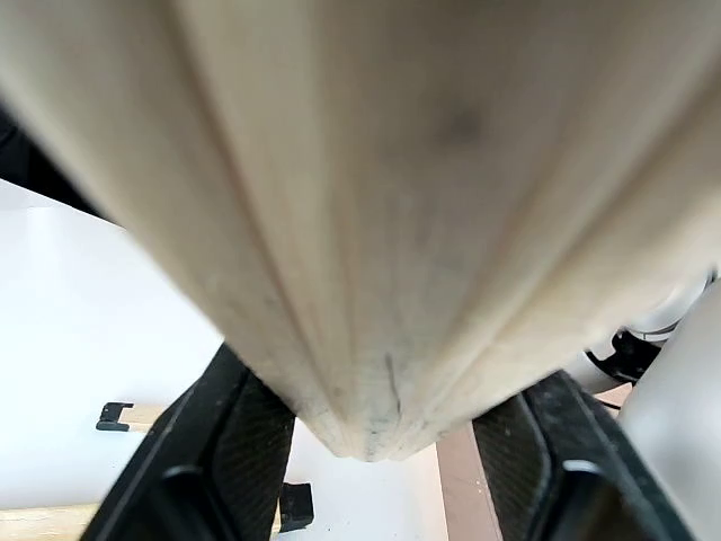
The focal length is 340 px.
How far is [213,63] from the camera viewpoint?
33 mm

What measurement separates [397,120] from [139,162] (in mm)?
30

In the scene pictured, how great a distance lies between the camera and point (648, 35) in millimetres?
32

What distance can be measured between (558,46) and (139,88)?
4.2cm

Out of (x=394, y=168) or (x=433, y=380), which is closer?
(x=394, y=168)

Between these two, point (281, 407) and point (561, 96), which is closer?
point (561, 96)

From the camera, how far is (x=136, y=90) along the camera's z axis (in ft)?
0.116

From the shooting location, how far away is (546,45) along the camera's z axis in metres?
0.033

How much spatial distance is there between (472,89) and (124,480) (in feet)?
0.242

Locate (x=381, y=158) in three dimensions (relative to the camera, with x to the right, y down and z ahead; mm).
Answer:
(1, -15, 39)

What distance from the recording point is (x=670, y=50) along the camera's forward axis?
3.3 cm

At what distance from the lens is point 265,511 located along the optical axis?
0.224 feet

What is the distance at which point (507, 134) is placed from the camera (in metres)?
0.038

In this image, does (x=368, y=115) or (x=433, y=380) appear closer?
(x=368, y=115)

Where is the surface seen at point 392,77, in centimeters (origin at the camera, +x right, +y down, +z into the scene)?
(0.2, -2.3, 3.6)

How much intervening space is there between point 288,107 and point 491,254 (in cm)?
3.0

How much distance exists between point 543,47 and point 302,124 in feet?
0.081

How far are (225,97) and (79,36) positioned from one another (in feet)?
0.084

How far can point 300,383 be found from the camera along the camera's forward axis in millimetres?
66

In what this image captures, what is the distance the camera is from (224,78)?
0.033 meters

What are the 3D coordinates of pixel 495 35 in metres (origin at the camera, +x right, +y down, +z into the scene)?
(0.012, -0.025, 0.033)
